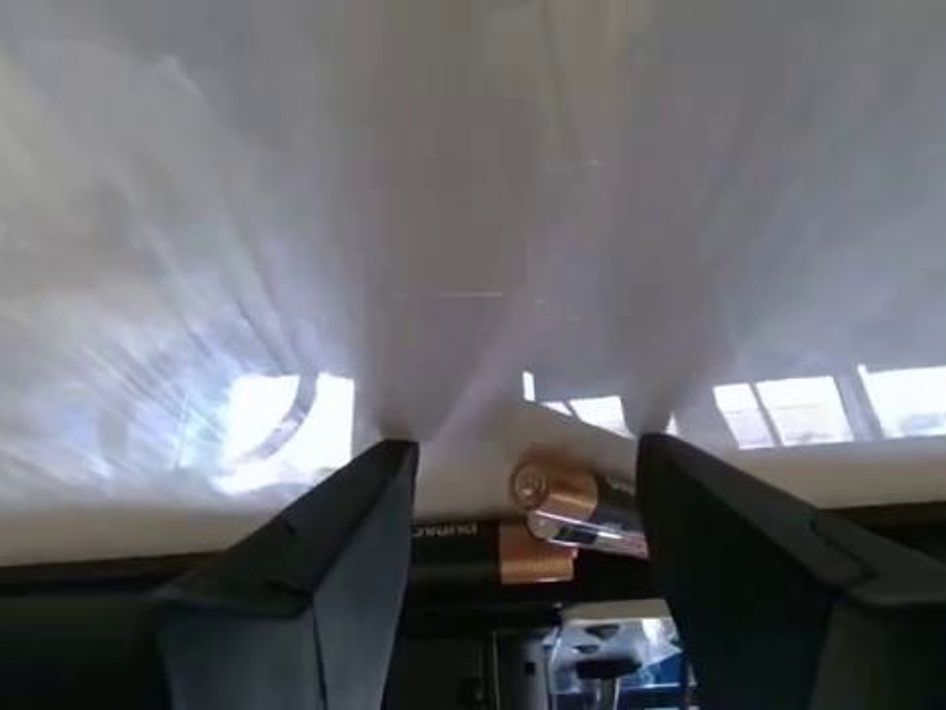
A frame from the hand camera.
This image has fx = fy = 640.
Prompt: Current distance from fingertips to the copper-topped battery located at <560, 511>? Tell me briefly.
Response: Measured at the fingertips, my distance to the copper-topped battery located at <560, 511> is 1.1 cm.

